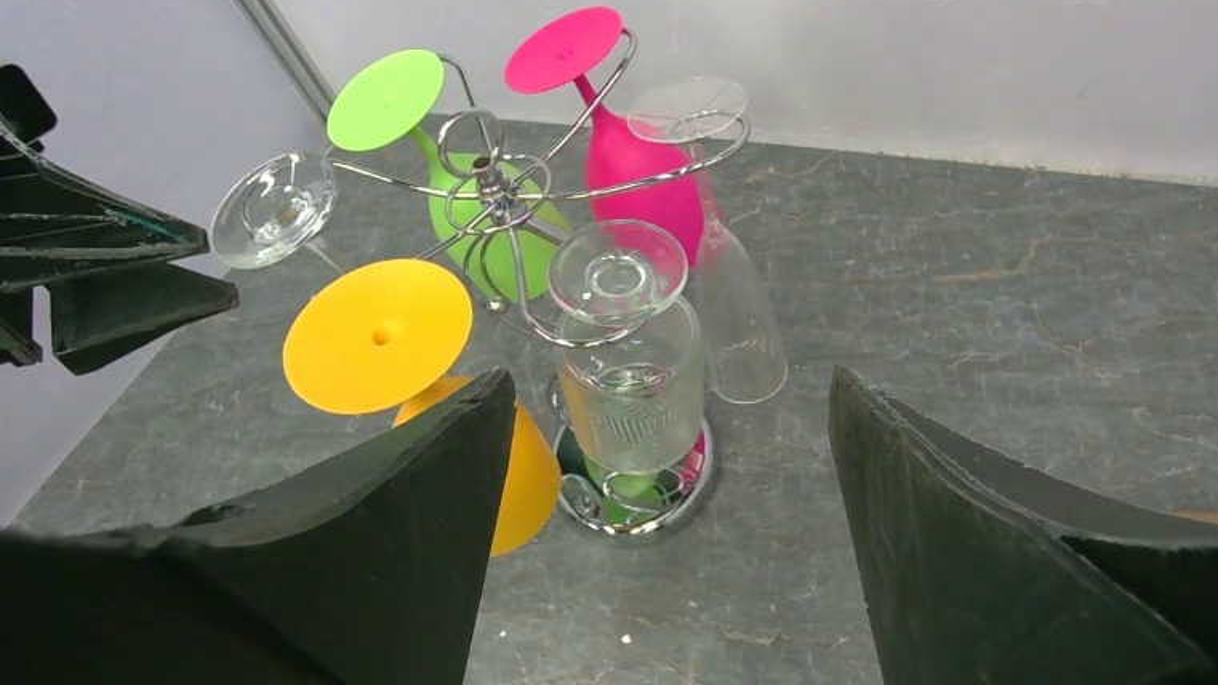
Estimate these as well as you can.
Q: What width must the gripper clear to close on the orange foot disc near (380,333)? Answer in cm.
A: 7.4 cm
